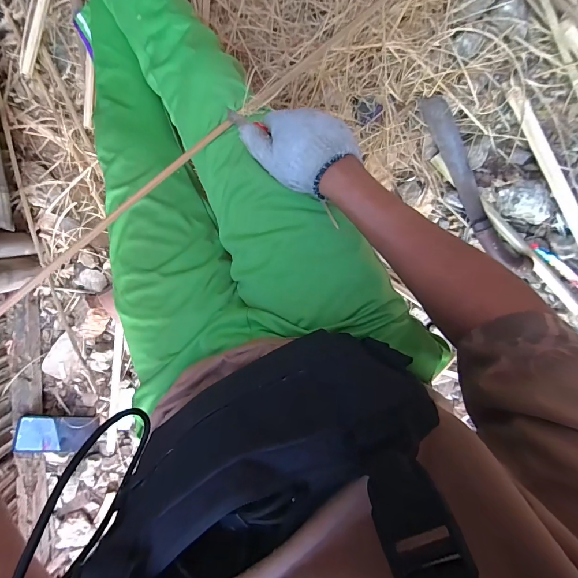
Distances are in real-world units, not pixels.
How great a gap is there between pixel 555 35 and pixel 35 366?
1.283 m

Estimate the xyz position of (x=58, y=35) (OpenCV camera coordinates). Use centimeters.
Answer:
(-47.6, -52.3, 62.5)

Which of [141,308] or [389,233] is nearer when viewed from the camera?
[389,233]

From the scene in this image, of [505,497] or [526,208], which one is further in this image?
[526,208]

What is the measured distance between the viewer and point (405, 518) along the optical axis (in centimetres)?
15.8

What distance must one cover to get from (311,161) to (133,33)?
36.6cm

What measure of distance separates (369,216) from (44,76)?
2.525ft

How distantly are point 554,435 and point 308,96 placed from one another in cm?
62.0

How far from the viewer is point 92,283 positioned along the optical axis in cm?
73.9

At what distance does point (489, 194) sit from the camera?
0.688 metres

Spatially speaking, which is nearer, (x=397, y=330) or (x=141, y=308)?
(x=397, y=330)

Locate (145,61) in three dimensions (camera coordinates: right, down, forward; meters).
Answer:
(-0.212, -0.336, 0.458)

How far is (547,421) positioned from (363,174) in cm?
25.5

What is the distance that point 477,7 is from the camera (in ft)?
2.044

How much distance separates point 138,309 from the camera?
0.458 metres

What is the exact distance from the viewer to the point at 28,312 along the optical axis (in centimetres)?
73.4

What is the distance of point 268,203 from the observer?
0.405 m

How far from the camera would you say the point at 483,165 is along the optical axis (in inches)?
27.81

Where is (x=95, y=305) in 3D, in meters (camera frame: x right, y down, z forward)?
(-0.434, 0.035, 0.724)

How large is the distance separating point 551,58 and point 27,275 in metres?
1.145

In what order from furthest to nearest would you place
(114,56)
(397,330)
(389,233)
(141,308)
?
(114,56) > (141,308) > (397,330) > (389,233)

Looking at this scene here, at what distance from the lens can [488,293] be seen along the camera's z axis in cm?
30.2

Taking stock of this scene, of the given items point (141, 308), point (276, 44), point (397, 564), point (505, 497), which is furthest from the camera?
point (276, 44)
